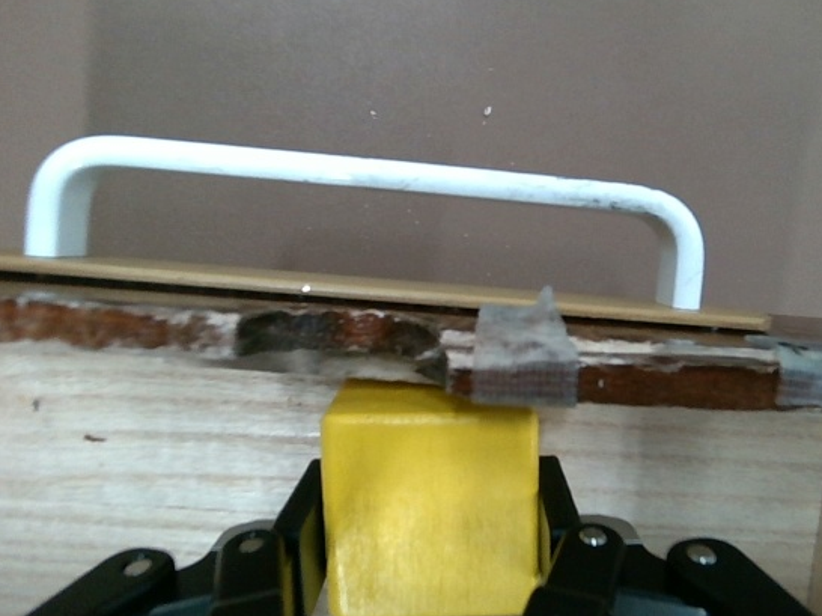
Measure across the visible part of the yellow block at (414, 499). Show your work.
Real size ≈ 4.9 cm
Opposite edges: (322, 504), (537, 494)
Apparent size = √((537 - 322)² + (504 - 494)²) = 215 px
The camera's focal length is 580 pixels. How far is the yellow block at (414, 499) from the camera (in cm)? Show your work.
Depth = focal length · real size / apparent size = 580 · 4.9 / 215 = 13.2 cm
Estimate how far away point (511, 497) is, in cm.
13.2
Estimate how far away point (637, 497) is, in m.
0.181
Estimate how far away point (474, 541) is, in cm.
13.2
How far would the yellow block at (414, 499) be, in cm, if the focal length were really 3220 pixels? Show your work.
Depth = focal length · real size / apparent size = 3220 · 4.9 / 215 = 73.4 cm
